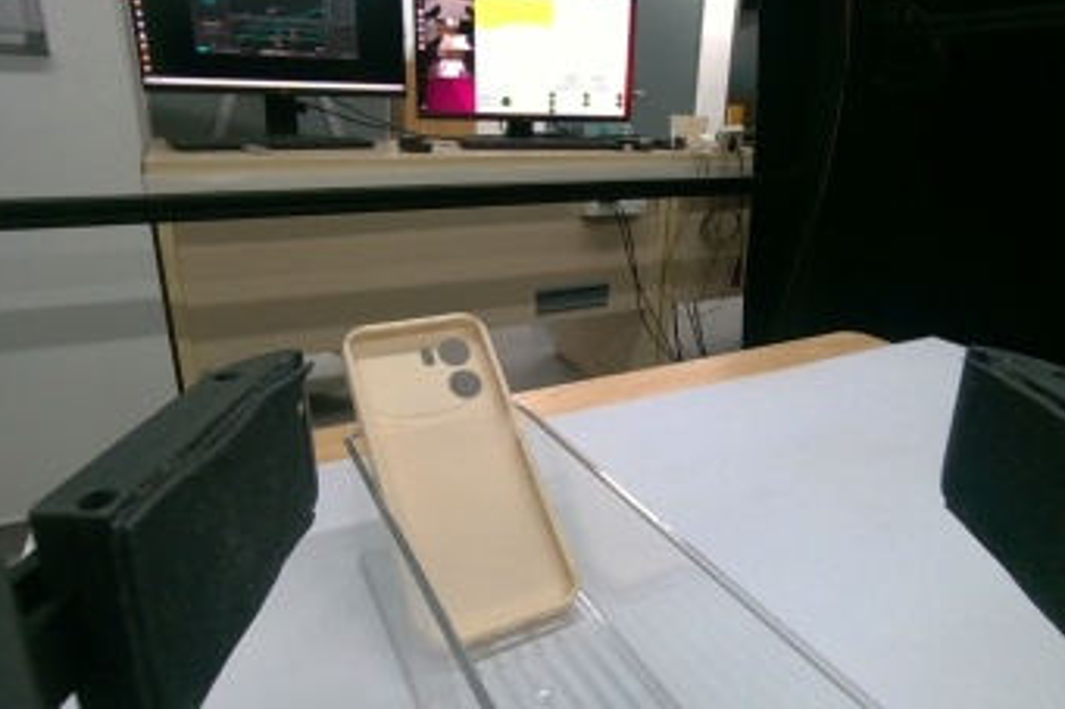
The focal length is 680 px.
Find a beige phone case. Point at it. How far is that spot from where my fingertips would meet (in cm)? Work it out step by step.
Where the fingertips would meet: pixel (612, 378), depth ≈ 11.4 cm
Beige phone case: pixel (454, 470), depth ≈ 34.6 cm
Forward = object depth - fingertip depth = 34.6 - 11.4 = 23.2 cm
Right of the fingertips ≈ -6.1 cm
Down from the fingertips ≈ 6.2 cm
Distance = sqrt(forward^2 + right^2 + down^2) = sqrt(23.2^2 + (-6.1)^2 + 6.2^2) = 24.8 cm
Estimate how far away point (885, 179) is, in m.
1.599
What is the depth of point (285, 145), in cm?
156.3
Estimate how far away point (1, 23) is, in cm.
108.2
